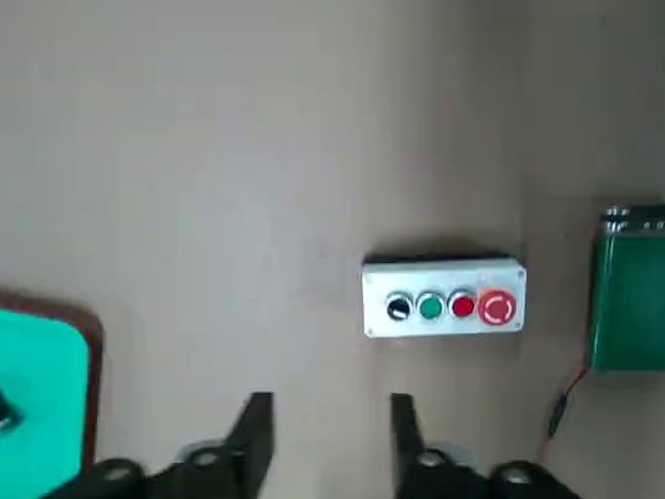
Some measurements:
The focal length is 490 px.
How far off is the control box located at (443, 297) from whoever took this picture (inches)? The depth is 19.5 in.
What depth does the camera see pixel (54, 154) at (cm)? Looks like 55.2 cm.
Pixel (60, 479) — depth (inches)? Pixel (60, 479) sits about 25.5 in away.
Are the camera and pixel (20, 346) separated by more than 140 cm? no
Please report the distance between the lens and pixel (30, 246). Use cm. Pixel (30, 246) sits about 58.1 cm away.
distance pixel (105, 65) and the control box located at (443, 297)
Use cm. Around 43.1 cm, point to point.
